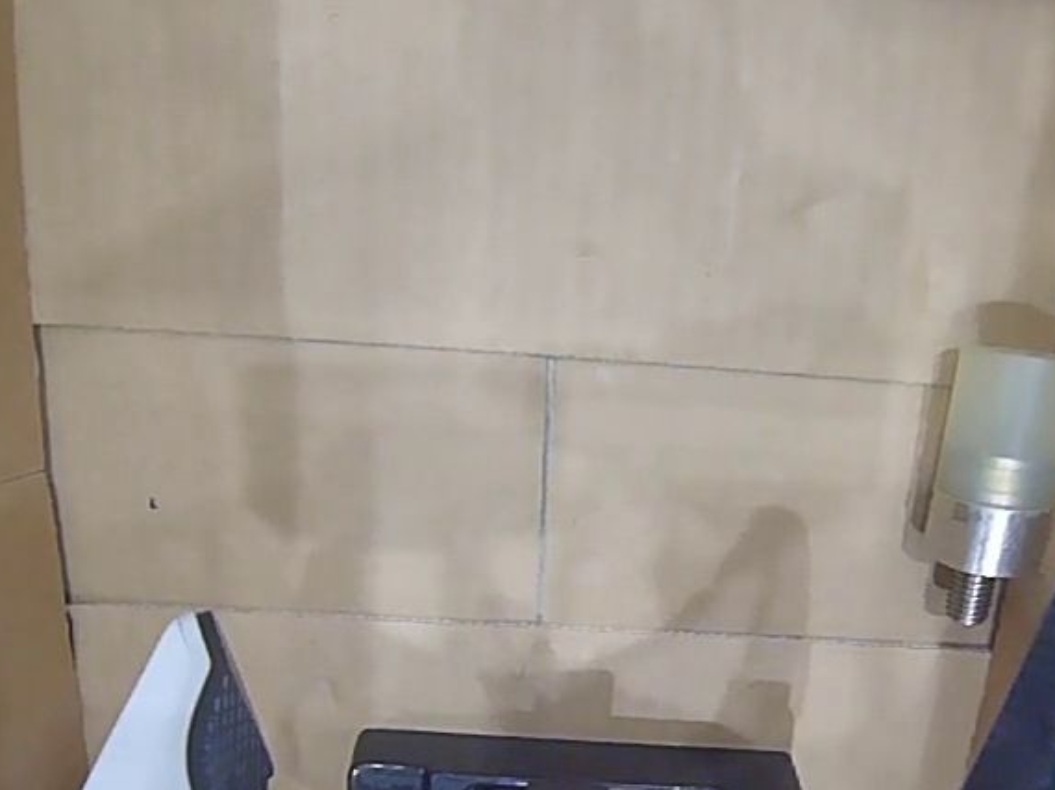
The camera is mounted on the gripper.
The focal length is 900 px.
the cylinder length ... 6.0 cm
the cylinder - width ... 2.4 cm
